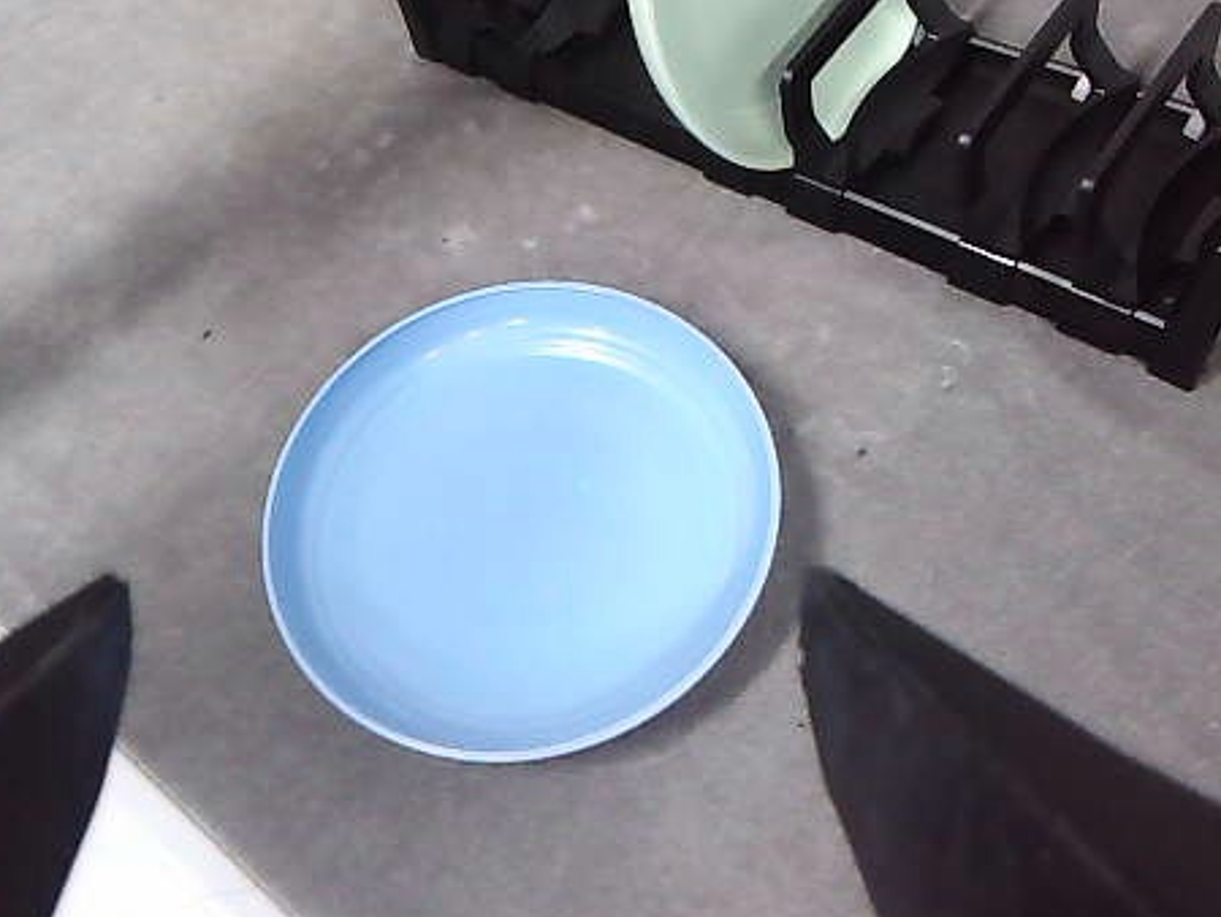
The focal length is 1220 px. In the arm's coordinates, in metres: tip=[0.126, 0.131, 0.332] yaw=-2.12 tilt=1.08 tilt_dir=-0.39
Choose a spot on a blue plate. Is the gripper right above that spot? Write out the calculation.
Blue plate: at (525, 500)
Spot straight below the gripper: below the picture
Offset right in the picture ≈ -0.061 m
Offset up in the picture ≈ 0.195 m
Picture right, in the arm's axes = (cos(yaw), sin(yaw)) = (cos(-2.12), sin(-2.12)) = (-0.522, -0.853)
Picture up, in the arm's axes = (-sin(yaw), cos(yaw)) = (0.853, -0.522)
Move = offset right × picture right + offset up × picture up = -0.061 × (-0.522, -0.853) + 0.195 × (0.853, -0.522) = (0.198, -0.050) m
Target = tip + move = (0.126, 0.131) + (0.198, -0.050) = (0.324, 0.081) m
Length of the move = √(0.198² + (-0.050)²) = 0.204 m
Lined up (within 0.02 m)? 0.204 ≥ 0.02, so no
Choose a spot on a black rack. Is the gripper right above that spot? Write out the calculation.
Black rack: at (1143, 215)
Spot straight below the gripper: below the picture
Offset right in the picture ≈ 0.186 m
Offset up in the picture ≈ 0.272 m
Picture right, in the arm's axes = (cos(yaw), sin(yaw)) = (cos(-2.12), sin(-2.12)) = (-0.522, -0.853)
Picture up, in the arm's axes = (-sin(yaw), cos(yaw)) = (0.853, -0.522)
Move = offset right × picture right + offset up × picture up = 0.186 × (-0.522, -0.853) + 0.272 × (0.853, -0.522) = (0.135, -0.301) m
Target = tip + move = (0.126, 0.131) + (0.135, -0.301) = (0.261, -0.170) m
Length of the move = √(0.135² + (-0.301)²) = 0.330 m
Lined up (within 0.02 m)? 0.330 ≥ 0.02, so no
